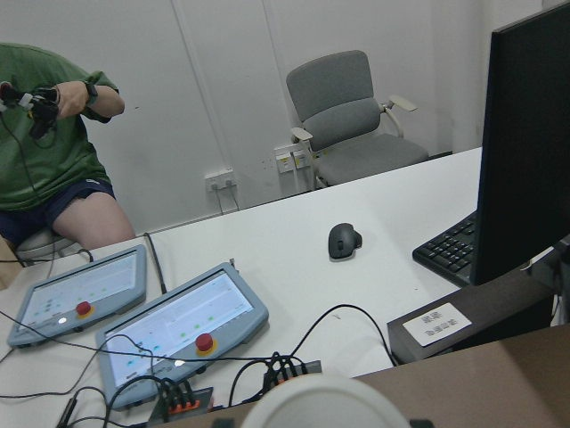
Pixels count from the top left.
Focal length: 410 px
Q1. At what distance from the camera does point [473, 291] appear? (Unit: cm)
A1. approx. 62.0 cm

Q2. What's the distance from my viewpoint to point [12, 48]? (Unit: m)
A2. approx. 1.275 m

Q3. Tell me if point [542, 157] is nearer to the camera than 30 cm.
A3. no

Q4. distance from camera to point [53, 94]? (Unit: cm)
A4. approx. 108.7 cm

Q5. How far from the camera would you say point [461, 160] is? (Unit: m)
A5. approx. 1.101 m

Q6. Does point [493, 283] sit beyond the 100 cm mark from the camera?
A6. no

